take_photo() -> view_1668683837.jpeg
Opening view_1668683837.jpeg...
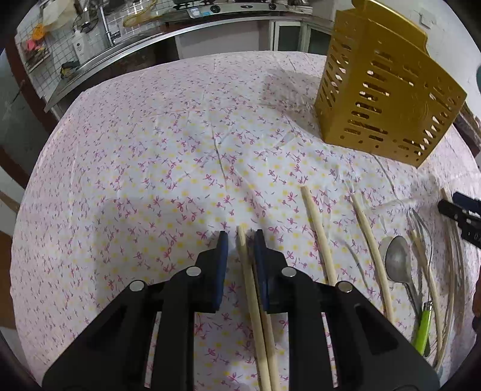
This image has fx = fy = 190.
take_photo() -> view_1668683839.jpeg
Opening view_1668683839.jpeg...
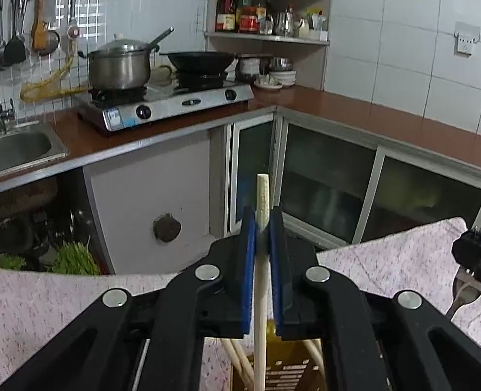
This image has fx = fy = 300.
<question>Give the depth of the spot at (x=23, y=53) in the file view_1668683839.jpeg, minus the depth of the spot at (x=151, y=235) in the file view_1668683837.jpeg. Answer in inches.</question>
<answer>26.3 inches</answer>
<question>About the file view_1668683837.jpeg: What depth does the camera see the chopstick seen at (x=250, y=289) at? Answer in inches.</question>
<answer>about 4.1 inches</answer>
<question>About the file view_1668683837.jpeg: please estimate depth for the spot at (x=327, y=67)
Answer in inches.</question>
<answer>about 5.9 inches</answer>
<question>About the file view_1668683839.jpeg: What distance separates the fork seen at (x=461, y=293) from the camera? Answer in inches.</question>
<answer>about 5.5 inches</answer>
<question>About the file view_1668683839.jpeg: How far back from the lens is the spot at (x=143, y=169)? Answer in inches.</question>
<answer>about 39.8 inches</answer>
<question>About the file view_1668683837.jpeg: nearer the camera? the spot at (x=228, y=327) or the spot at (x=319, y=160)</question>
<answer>the spot at (x=228, y=327)</answer>
